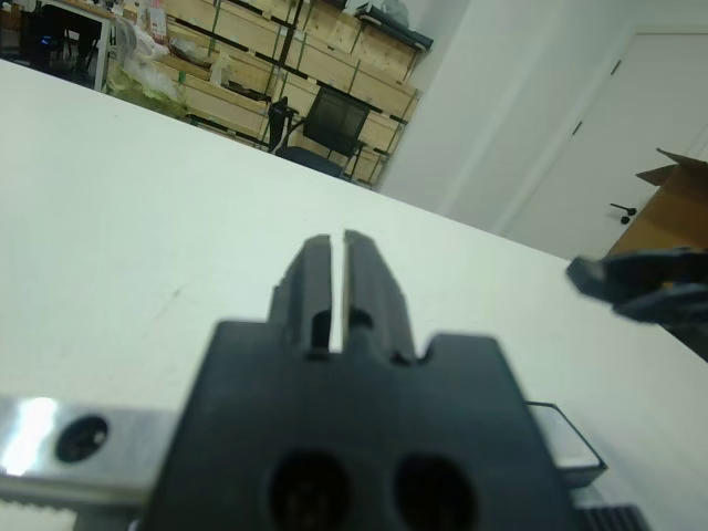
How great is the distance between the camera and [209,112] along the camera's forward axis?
237.6 cm

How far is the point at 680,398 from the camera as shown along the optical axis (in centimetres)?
37.9

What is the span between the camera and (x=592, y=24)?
226.6 cm

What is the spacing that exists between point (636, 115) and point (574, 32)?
2.521 feet

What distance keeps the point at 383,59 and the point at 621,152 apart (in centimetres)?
182.6

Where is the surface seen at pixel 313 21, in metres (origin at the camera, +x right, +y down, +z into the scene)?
(-0.160, -1.872, 2.476)

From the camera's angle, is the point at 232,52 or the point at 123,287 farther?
the point at 232,52

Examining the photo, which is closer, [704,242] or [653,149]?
[704,242]

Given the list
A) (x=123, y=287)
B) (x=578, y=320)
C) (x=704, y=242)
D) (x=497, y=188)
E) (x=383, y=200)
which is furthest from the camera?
(x=497, y=188)

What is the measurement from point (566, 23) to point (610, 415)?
10.048ft

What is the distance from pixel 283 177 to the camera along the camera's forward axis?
51.6 centimetres

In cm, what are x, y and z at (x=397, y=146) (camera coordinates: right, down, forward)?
(52.3, -100.0, 270.4)

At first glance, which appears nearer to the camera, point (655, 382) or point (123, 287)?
point (123, 287)

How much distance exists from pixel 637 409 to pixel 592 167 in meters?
2.646

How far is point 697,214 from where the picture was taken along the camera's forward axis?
4.854ft

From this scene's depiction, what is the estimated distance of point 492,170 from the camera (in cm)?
272.7

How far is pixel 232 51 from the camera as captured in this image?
97.97 inches

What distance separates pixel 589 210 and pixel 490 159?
821 millimetres

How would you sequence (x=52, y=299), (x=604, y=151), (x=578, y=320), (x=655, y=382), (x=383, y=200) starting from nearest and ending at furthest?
(x=52, y=299)
(x=655, y=382)
(x=578, y=320)
(x=383, y=200)
(x=604, y=151)

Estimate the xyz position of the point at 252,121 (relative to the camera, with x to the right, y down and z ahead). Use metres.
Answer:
(-0.609, -1.089, 2.432)

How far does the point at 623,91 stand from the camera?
2.214m

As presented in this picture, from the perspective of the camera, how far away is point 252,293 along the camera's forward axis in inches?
9.52

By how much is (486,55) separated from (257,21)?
1703 millimetres
